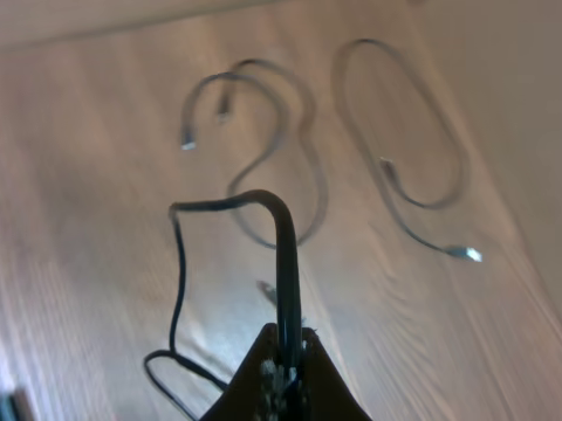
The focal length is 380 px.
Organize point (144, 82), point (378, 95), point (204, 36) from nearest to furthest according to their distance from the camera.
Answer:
1. point (144, 82)
2. point (204, 36)
3. point (378, 95)

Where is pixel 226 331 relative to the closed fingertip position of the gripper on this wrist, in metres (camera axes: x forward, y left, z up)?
(0.393, 0.072, -0.121)

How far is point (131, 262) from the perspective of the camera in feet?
1.567

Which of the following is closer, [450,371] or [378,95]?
[450,371]

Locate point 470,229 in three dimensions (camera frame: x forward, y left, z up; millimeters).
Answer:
(614, -312, -32)

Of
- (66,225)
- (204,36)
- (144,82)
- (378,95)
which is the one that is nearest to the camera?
(66,225)

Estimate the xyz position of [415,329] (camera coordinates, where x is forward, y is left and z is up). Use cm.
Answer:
(55.3, -19.8, -17.6)

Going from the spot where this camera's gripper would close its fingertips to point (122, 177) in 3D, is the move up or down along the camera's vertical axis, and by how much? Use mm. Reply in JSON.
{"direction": "up", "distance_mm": 77}

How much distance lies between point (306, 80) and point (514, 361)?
1.817ft

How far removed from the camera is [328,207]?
55.8 centimetres

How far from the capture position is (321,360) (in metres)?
0.073

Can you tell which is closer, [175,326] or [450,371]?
[175,326]

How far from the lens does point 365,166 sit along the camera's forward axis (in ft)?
1.927

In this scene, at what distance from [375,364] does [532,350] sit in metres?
0.284

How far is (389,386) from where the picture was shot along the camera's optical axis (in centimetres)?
52.6

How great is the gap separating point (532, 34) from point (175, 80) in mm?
507

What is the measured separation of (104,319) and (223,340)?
14.3 cm

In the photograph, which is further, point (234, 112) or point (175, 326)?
point (234, 112)

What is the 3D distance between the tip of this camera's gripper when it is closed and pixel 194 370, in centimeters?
42.2

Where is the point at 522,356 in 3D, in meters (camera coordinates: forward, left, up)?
(0.591, -0.388, -0.234)

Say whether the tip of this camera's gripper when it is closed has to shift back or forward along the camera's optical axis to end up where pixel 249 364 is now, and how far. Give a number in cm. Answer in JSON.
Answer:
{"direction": "back", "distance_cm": 2.4}

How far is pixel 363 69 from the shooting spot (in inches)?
24.57

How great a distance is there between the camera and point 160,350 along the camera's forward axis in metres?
0.465

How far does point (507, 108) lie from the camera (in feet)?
1.921

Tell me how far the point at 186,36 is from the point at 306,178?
270mm

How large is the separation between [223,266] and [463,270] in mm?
377

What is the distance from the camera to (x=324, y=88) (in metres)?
0.598
